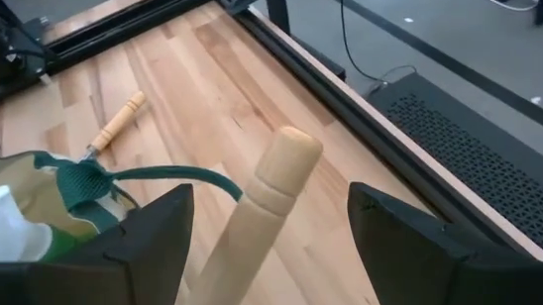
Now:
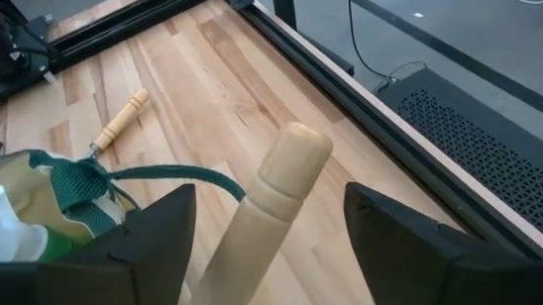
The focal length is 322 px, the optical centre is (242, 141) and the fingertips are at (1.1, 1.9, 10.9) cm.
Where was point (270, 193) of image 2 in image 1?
[267, 191]
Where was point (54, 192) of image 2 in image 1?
[59, 192]
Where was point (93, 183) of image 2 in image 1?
[97, 183]
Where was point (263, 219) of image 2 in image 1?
[260, 215]
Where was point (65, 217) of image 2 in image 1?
[71, 215]
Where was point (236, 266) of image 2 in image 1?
[233, 261]
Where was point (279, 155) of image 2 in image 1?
[274, 156]
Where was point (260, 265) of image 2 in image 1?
[256, 259]
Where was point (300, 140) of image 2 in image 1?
[293, 142]
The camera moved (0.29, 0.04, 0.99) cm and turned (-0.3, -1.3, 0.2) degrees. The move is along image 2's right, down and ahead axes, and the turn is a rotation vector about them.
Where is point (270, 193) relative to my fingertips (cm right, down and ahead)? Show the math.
In image 1: (267, 191)
Lens distortion: small
With the camera's turn undone = (267, 191) rotated by (0.3, 1.3, -0.2) degrees = (275, 189)
Shift in x = 275 - 270 = 5 px, too small to triangulate
Depth by eye ≈ 9.5 cm
Right of the camera = (x - centre x) · depth / focal length = (270 - 242) · 9.5 / 322 = 0.8 cm
Down from the camera = (y - centre y) · depth / focal length = (193 - 141) · 9.5 / 322 = 1.5 cm
Offset = (right, down, depth) - fingertips = (0.8, 1.5, 9.5) - (1.1, 1.9, 10.9) = (-0.3, -0.4, -1.4) cm
If I closed now, would that point be between the fingertips? yes
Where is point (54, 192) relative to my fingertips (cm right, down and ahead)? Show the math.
In image 1: (59, 192)
Lens distortion: small
With the camera's turn undone = (59, 192) rotated by (0.3, 1.3, -0.2) degrees = (69, 190)
Shift in x = 69 - 54 = 15 px
Pixels from centre = 69 - 242 = -173 px
Depth = (focal length · move right - pixels from centre · move ahead) / shift = (322 · 0.29 - (-173) · 0.99) / 15 = (93.38 - (-171.27)) / 15 = 264.65 / 15 = 17.6 cm
Right of the camera = (x - centre x) · depth / focal length = (54 - 242) · 17.6 / 322 = -10.3 cm
Down from the camera = (y - centre y) · depth / focal length = (192 - 141) · 17.6 / 322 = 2.8 cm
Offset = (right, down, depth) - fingertips = (-10.3, 2.8, 17.6) - (1.1, 1.9, 10.9) = (-11.4, 0.9, 6.7) cm
If I closed now, would that point be between the fingertips? no
